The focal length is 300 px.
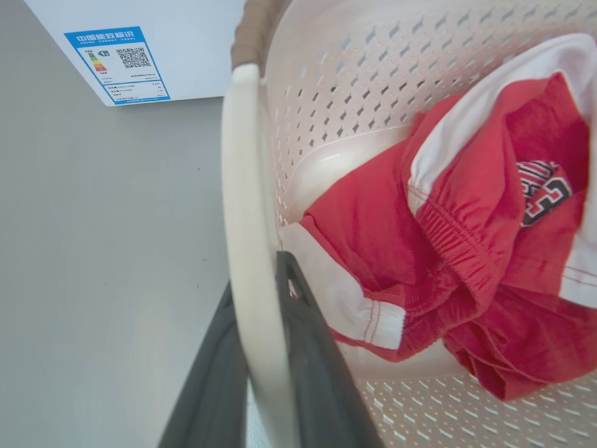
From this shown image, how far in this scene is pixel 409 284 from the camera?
18.7 centimetres

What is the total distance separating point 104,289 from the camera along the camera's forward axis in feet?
0.94

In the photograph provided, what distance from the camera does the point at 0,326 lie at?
27.7 cm

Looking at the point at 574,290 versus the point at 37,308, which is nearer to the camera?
the point at 574,290

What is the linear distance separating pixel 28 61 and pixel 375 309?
0.45 metres

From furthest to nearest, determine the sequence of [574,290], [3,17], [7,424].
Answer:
1. [3,17]
2. [7,424]
3. [574,290]

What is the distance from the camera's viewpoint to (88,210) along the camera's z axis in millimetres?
299

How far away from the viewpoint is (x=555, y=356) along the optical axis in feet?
0.58

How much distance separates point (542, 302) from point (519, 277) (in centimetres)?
2.1

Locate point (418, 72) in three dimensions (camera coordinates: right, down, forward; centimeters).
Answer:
(7.5, -9.5, 20.0)

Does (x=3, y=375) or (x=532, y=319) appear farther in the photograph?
(x=3, y=375)

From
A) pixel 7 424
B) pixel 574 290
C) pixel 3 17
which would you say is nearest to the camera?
pixel 574 290

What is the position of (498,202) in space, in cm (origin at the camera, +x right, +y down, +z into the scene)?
(10.2, -1.1, 16.4)

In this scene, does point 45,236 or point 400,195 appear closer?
point 400,195

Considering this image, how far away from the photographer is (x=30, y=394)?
0.26 meters

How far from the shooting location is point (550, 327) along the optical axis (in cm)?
18.3

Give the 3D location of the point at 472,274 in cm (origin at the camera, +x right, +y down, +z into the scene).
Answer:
(8.9, 2.6, 16.3)

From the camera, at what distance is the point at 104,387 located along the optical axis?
24.7cm

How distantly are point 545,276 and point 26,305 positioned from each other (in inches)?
17.21

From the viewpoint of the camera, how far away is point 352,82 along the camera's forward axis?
19.3cm

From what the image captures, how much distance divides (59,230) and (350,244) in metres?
0.31
